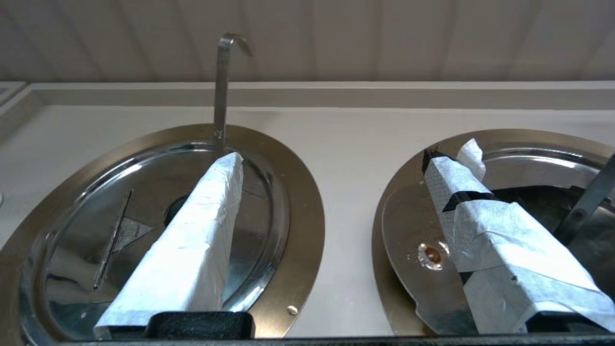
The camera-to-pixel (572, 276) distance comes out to 0.07 m.
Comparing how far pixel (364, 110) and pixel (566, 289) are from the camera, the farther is pixel (364, 110).
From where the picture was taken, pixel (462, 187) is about 0.10 m away.
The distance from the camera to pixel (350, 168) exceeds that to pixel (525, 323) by 0.28 m.
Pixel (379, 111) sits 0.40 m from the camera.
